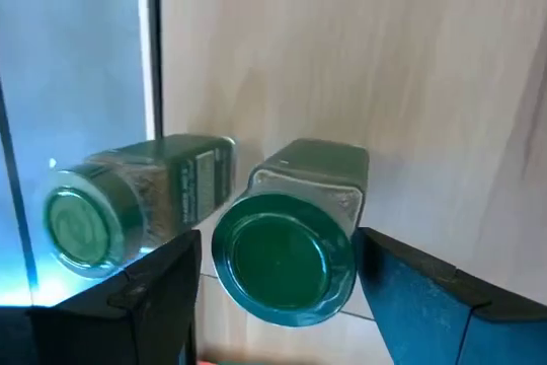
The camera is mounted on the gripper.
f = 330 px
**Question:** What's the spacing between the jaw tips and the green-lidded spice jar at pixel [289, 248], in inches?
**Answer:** 0.7 inches.

